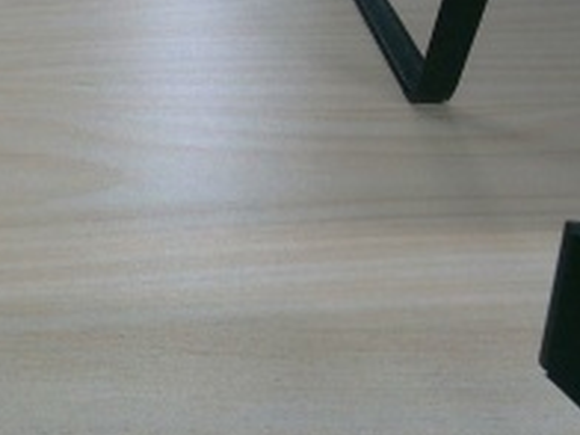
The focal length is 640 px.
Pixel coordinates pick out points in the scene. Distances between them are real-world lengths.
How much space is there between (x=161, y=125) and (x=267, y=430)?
0.114 meters

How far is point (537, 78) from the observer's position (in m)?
0.270

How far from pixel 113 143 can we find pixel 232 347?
0.285 feet

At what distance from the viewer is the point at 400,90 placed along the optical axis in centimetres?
25.1

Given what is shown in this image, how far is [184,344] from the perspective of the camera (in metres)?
0.154

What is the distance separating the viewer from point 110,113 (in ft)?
0.716

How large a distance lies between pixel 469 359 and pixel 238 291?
5.8cm

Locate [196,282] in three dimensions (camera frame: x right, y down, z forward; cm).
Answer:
(-2.5, 1.7, 16.9)

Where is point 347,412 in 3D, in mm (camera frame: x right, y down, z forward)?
(12, 43, 148)

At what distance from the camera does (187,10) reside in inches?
11.13

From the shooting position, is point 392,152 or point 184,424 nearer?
point 184,424

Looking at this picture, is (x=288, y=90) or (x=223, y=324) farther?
(x=288, y=90)

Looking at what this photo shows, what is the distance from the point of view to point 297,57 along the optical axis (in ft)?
0.857

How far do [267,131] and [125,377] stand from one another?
10.6 cm

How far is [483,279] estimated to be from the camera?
18.5 centimetres

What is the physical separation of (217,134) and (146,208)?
0.043 m

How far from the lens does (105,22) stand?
26.5 centimetres

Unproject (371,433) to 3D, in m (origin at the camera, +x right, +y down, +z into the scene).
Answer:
(0.017, 0.046, 0.145)

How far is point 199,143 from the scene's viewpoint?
0.694ft

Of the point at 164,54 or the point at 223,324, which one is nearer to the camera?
the point at 223,324

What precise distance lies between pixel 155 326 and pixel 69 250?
0.035m
